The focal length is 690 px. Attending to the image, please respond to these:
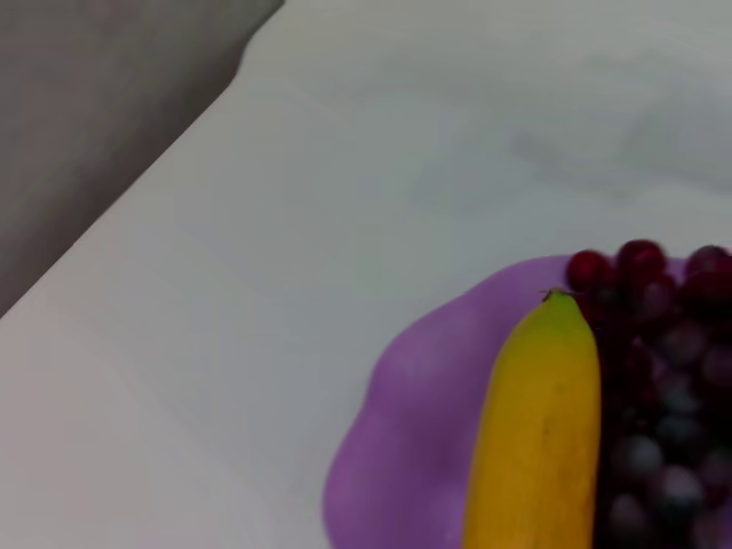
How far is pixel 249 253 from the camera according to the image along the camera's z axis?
44.4cm

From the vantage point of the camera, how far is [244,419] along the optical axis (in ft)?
1.239

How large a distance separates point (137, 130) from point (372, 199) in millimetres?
220

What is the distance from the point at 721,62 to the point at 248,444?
33.7 cm

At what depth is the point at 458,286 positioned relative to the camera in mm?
376

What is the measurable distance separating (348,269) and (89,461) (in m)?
0.184

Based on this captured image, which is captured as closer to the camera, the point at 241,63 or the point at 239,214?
the point at 239,214

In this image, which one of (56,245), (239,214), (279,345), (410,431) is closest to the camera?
(410,431)

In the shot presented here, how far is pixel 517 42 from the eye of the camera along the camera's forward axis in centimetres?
46.4

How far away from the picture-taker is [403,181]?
0.431m

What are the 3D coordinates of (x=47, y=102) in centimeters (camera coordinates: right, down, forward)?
(-21.7, -12.3, 49.2)

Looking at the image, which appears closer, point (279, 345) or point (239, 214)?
point (279, 345)

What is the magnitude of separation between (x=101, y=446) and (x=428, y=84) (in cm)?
30.8

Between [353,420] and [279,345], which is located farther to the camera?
[279,345]

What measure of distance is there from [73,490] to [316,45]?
0.354m

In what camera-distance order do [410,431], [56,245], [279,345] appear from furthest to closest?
1. [56,245]
2. [279,345]
3. [410,431]

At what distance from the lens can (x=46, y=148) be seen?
1.658ft

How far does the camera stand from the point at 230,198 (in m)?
0.477

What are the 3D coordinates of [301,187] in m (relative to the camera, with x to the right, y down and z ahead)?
(-0.038, -0.060, 0.460)

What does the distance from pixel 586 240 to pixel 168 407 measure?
0.248 metres

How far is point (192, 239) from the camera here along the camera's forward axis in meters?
0.468

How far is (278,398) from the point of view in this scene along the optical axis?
0.377 metres

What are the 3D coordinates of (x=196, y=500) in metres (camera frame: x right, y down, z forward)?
(-0.084, 0.115, 0.362)
